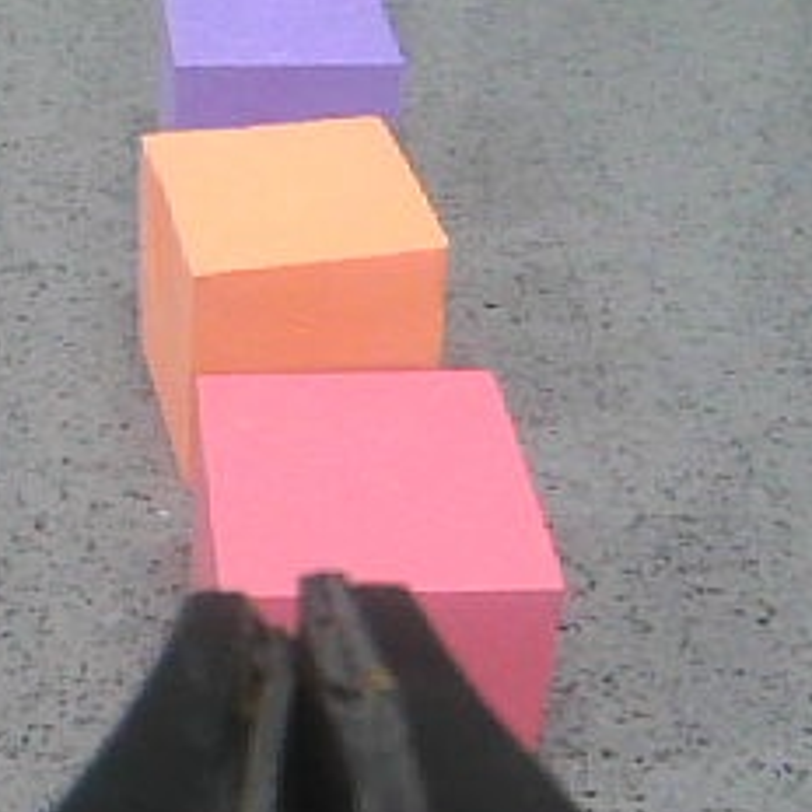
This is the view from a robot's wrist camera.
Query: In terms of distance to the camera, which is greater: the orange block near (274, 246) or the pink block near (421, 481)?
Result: orange block
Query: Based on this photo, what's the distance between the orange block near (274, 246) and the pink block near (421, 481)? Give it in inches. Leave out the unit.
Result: 3.1
